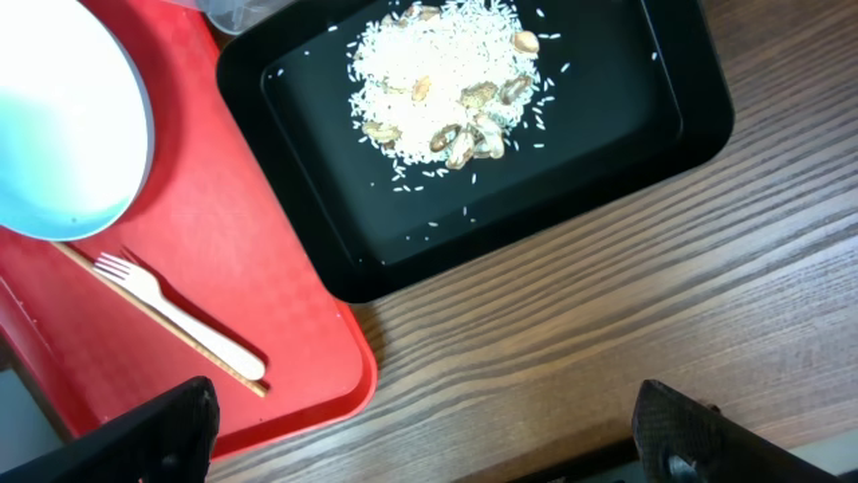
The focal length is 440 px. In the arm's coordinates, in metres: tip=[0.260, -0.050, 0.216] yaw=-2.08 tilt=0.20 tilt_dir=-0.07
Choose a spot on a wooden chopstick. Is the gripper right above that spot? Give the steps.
Wooden chopstick: at (67, 250)
Spot straight below the gripper: (454, 213)
Offset right in the image ≈ -0.314 m
Offset up in the image ≈ -0.038 m
Image right, in the arm's axes = (cos(yaw), sin(yaw)) = (cos(-2.08), sin(-2.08)) = (-0.487, -0.873)
Image up, in the arm's axes = (-sin(yaw), cos(yaw)) = (0.873, -0.487)
Move = offset right × image right + offset up × image up = -0.314 × (-0.487, -0.873) + (-0.038) × (0.873, -0.487) = (0.120, 0.293) m
Target = tip + move = (0.260, -0.050) + (0.120, 0.293) = (0.380, 0.243) m
Length of the move = √(0.120² + 0.293²) = 0.317 m
Lined up (within 0.02 m)? 0.317 ≥ 0.02, so no
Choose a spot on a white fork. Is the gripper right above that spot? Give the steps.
White fork: at (114, 269)
Spot straight below the gripper: (454, 213)
Offset right in the image ≈ -0.276 m
Offset up in the image ≈ -0.053 m
Image right, in the arm's axes = (cos(yaw), sin(yaw)) = (cos(-2.08), sin(-2.08)) = (-0.487, -0.873)
Image up, in the arm's axes = (-sin(yaw), cos(yaw)) = (0.873, -0.487)
Move = offset right × image right + offset up × image up = -0.276 × (-0.487, -0.873) + (-0.053) × (0.873, -0.487) = (0.088, 0.267) m
Target = tip + move = (0.260, -0.050) + (0.088, 0.267) = (0.348, 0.217) m
Length of the move = √(0.088² + 0.267²) = 0.281 m
Lined up (within 0.02 m)? 0.281 ≥ 0.02, so no
